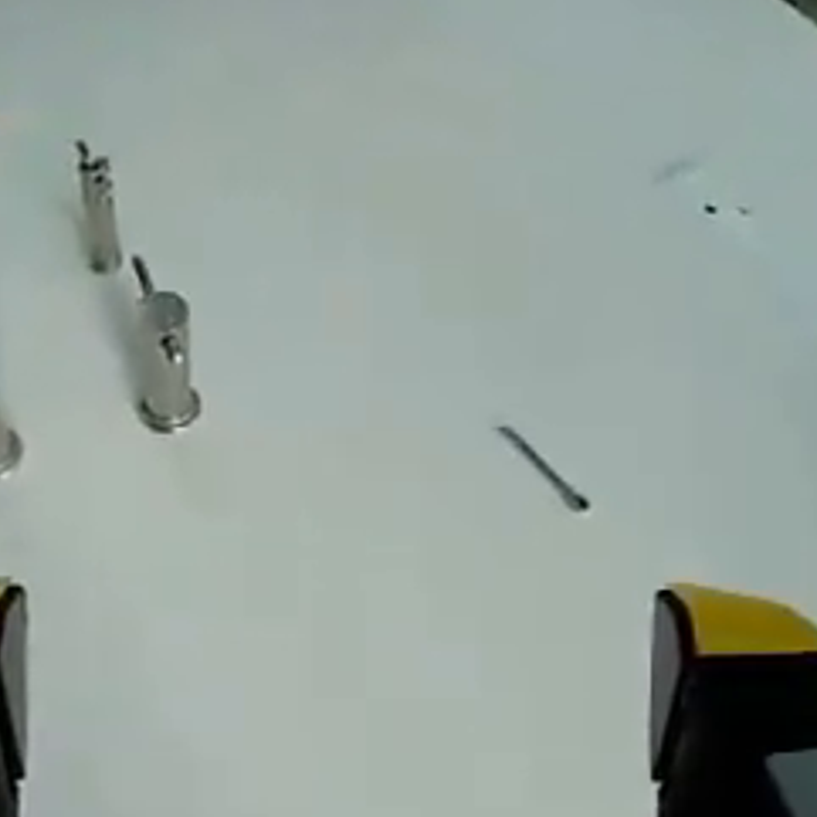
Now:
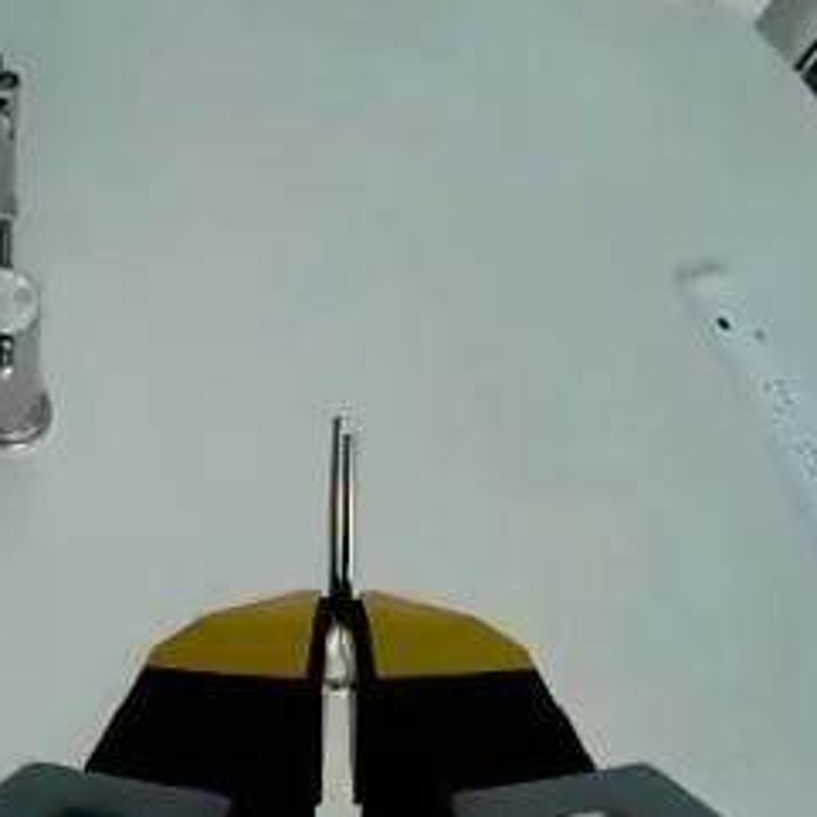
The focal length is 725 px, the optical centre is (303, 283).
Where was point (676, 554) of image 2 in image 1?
[710, 395]
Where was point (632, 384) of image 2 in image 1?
[639, 273]
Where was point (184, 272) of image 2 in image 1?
[266, 274]
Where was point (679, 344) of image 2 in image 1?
[672, 232]
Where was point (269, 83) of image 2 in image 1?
[283, 112]
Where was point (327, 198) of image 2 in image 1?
[357, 190]
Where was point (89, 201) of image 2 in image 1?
[175, 240]
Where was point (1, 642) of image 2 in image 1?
[209, 573]
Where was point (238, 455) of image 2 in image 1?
[347, 394]
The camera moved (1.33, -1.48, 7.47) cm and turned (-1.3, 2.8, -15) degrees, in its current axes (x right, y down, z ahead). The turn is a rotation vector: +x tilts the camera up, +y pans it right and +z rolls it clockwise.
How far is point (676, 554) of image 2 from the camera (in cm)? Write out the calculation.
Same point in image 1: (710, 395)
Lens distortion: too large to triangulate
Depth ≈ 26.2 cm
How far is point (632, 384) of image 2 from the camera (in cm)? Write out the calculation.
Same point in image 1: (639, 273)
Lens distortion: too large to triangulate
Depth ≈ 31.4 cm
